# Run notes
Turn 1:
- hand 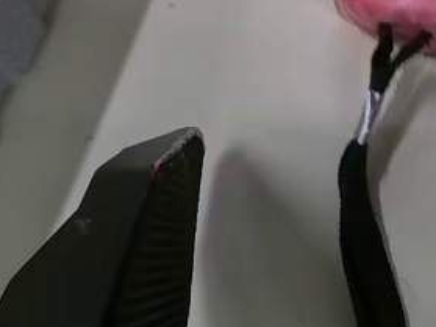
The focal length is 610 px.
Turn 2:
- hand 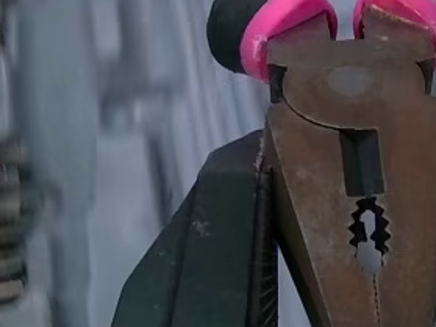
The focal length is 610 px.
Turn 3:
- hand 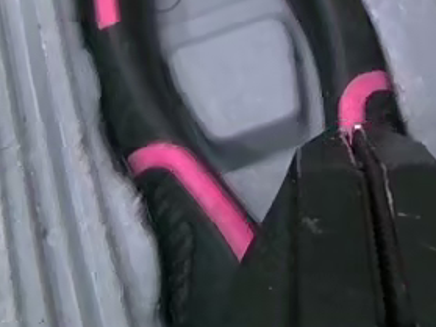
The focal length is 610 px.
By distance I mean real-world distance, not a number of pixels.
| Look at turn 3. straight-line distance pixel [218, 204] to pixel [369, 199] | 1.6 inches |
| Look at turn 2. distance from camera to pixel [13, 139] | 7.5 inches |
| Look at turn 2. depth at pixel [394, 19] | 3.8 inches |
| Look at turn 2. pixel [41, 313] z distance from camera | 6.7 inches |
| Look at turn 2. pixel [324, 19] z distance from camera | 3.9 inches |
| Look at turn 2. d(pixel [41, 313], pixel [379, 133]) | 4.7 inches |
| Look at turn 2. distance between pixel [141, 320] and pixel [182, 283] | 0.2 inches |
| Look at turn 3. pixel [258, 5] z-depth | 5.4 inches |
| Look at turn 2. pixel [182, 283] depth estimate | 2.5 inches |
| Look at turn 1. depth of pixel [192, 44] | 4.8 inches |
